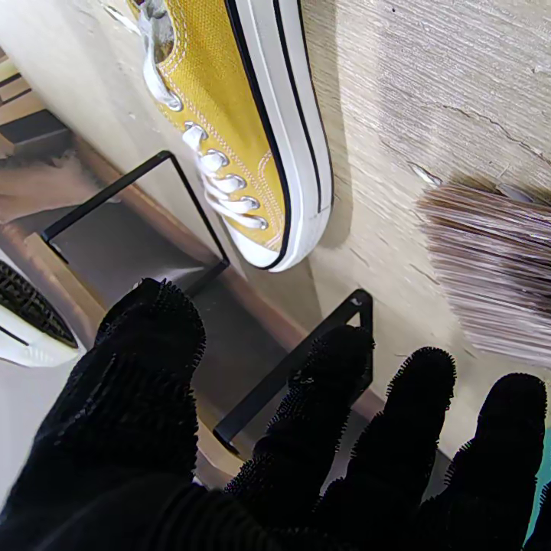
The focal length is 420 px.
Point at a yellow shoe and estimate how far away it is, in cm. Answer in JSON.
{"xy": [227, 73], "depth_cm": 17.1}
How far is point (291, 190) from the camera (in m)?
0.222
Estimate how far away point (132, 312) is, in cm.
8.0
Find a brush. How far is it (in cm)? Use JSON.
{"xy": [546, 270], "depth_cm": 14.9}
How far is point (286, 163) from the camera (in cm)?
20.9
